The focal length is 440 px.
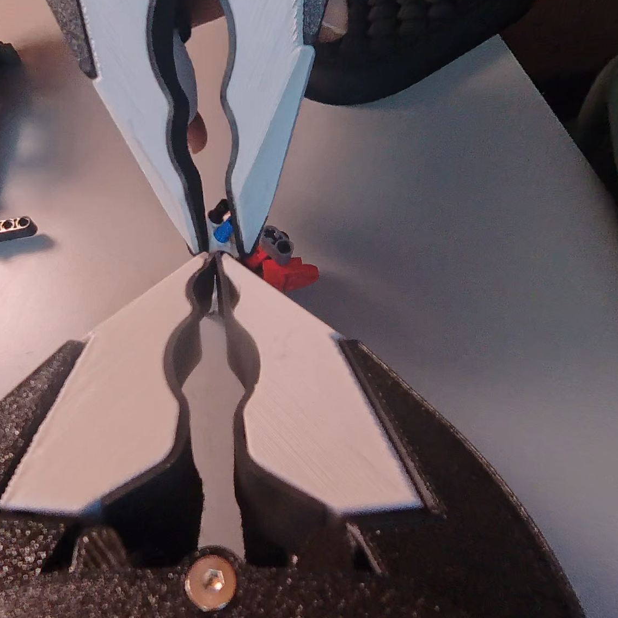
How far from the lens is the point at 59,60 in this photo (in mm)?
266

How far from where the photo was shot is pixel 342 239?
213 mm

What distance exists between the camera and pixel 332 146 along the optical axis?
0.240m

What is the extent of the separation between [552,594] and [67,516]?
65mm

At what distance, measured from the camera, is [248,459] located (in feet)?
0.239

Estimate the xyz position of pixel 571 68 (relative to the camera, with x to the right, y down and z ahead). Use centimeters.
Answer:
(18.8, -17.9, 37.1)

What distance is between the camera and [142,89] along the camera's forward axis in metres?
0.125

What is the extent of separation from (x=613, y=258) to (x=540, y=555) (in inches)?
7.31

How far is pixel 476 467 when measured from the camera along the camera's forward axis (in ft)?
0.253

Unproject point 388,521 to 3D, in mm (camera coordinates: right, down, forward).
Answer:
(10, 31, 67)

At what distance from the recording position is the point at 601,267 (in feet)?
0.703

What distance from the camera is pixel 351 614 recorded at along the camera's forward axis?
0.052 meters

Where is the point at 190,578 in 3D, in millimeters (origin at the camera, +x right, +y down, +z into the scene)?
(-15, 33, 51)

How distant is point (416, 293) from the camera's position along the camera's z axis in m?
0.202
